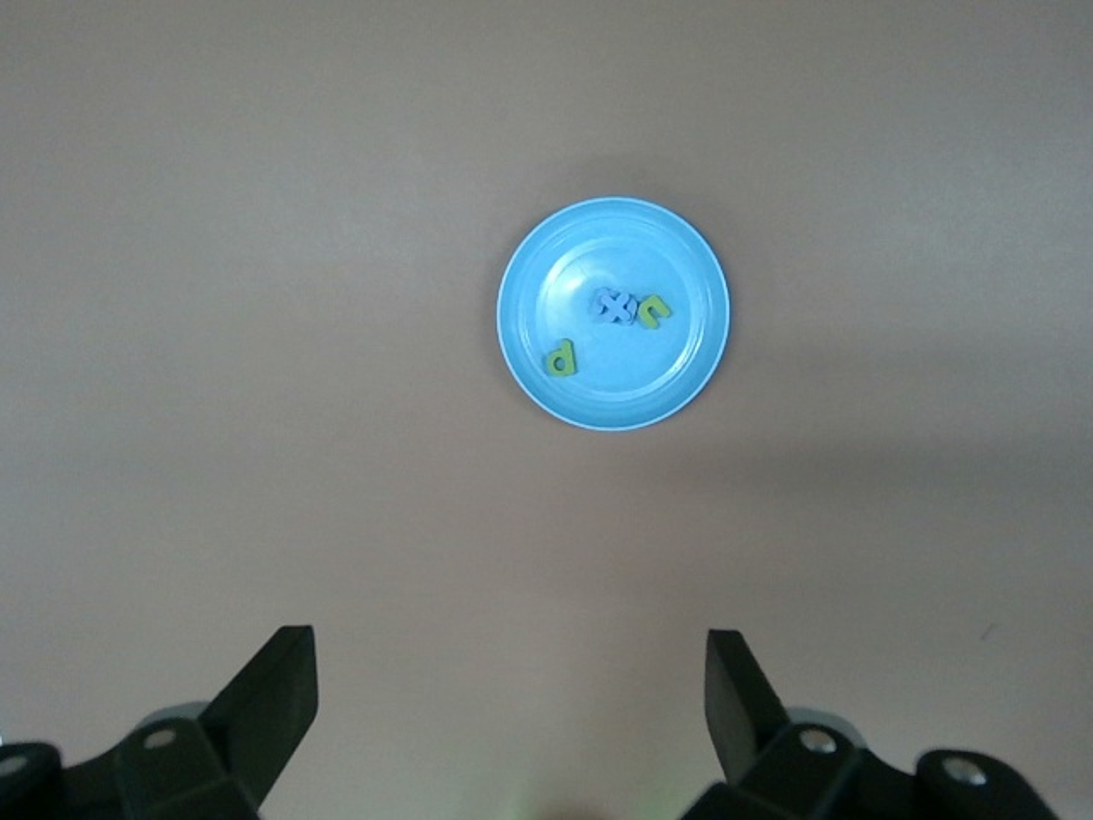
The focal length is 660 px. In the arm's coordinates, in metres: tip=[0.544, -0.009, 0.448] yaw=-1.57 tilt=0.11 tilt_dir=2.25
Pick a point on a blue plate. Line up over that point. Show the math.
Blue plate: pixel (591, 386)
Going straight down, the gripper lands at: (583, 409)
Offset right in the image ≈ 0.007 m
Offset up in the image ≈ 0.019 m
Image right, in the arm's axes = (cos(yaw), sin(yaw)) = (cos(-1.57), sin(-1.57)) = (0.001, -1.000)
Image up, in the arm's axes = (-sin(yaw), cos(yaw)) = (1.000, 0.001)
Move = offset right · image right + offset up · image up = 0.007 · (0.001, -1.000) + 0.019 · (1.000, 0.001) = (0.019, -0.007) m
Goal = tip + move = (0.544, -0.009) + (0.019, -0.007) = (0.563, -0.016) m
Length of the move = √(0.019² + (-0.007)²) = 0.02025 m
Already lined up (within 0.02 m)? 0.02025 ≥ 0.02, so no
